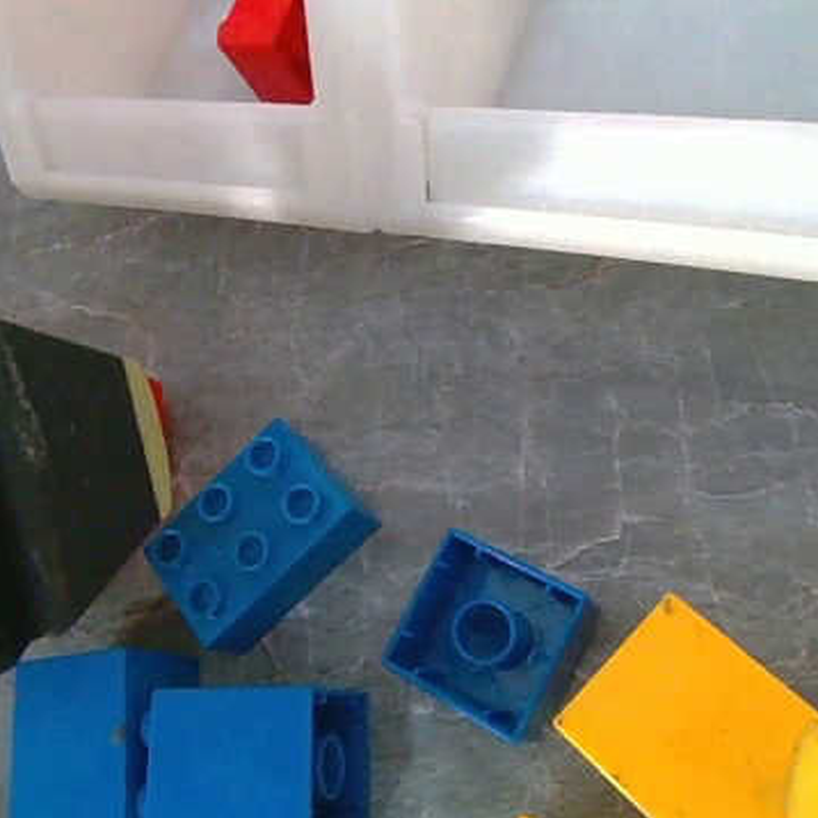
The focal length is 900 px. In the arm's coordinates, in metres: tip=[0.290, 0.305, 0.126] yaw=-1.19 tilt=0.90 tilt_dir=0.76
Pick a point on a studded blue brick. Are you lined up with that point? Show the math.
Studded blue brick: pixel (259, 768)
Going straight down, the gripper lands at: (559, 764)
Offset right in the image ~ -0.053 m
Offset up in the image ~ 0.000 m
Image right, in the arm's axes = (cos(yaw), sin(yaw)) = (cos(-1.19), sin(-1.19)) = (0.372, -0.928)
Image up, in the arm's axes = (-sin(yaw), cos(yaw)) = (0.928, 0.372)
Move = offset right * image right + offset up * image up = -0.053 * (0.372, -0.928) + 0.000 * (0.928, 0.372) = (-0.020, 0.049) m
Target = tip + move = (0.290, 0.305) + (-0.020, 0.049) = (0.270, 0.354) m
Distance to move = sqrt((-0.020)**2 + 0.049**2) = 0.053 m
Lined up (within 0.02 m)? 0.053 >= 0.02, so no
